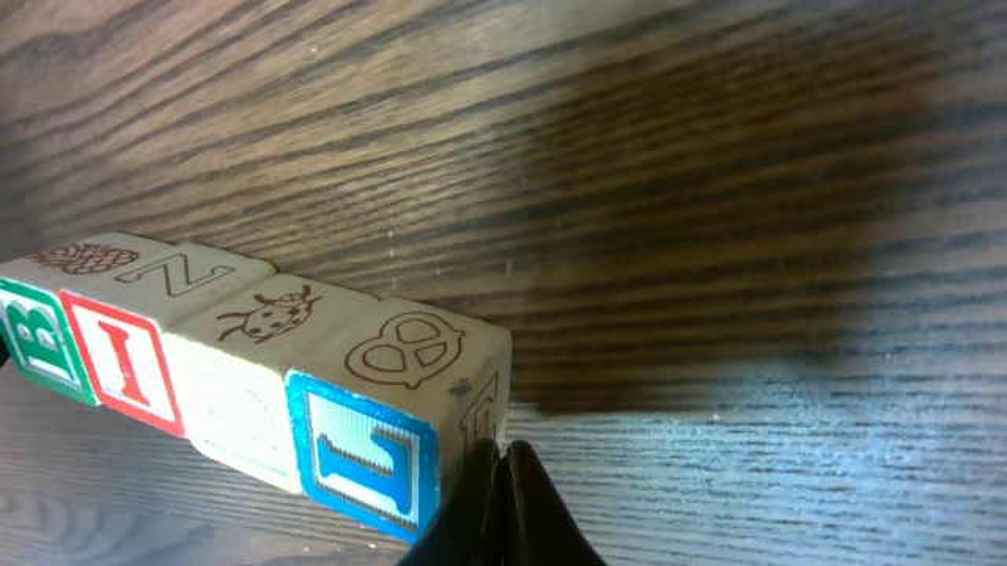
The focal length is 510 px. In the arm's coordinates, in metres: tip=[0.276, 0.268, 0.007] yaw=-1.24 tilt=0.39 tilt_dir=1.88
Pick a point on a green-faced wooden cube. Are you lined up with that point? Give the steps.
Green-faced wooden cube: at (60, 268)
Going straight down, the gripper lands at: (525, 419)
Gap right in the picture ≈ -0.105 m
Gap up in the picture ≈ 0.026 m
Picture right, in the arm's axes = (cos(yaw), sin(yaw)) = (cos(-1.24), sin(-1.24)) = (0.325, -0.946)
Picture up, in the arm's axes = (-sin(yaw), cos(yaw)) = (0.946, 0.325)
Move = gap right × picture right + gap up × picture up = -0.105 × (0.325, -0.946) + 0.026 × (0.946, 0.325) = (-0.010, 0.108) m
Target = tip + move = (0.276, 0.268) + (-0.010, 0.108) = (0.266, 0.376) m
Distance to move = √((-0.010)² + 0.108²) = 0.108 m
Lined up (within 0.02 m)? 0.108 ≥ 0.02, so no
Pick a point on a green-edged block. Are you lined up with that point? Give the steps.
Green-edged block: at (36, 332)
Going straight down, the gripper lands at: (525, 419)
Gap right in the picture ≈ -0.109 m
Gap up in the picture ≈ 0.011 m
Picture right, in the arm's axes = (cos(yaw), sin(yaw)) = (cos(-1.24), sin(-1.24)) = (0.325, -0.946)
Picture up, in the arm's axes = (-sin(yaw), cos(yaw)) = (0.946, 0.325)
Move = gap right × picture right + gap up × picture up = -0.109 × (0.325, -0.946) + 0.011 × (0.946, 0.325) = (-0.025, 0.107) m
Target = tip + move = (0.276, 0.268) + (-0.025, 0.107) = (0.251, 0.375) m
Distance to move = √((-0.025)² + 0.107²) = 0.110 m
Lined up (within 0.02 m)? 0.110 ≥ 0.02, so no
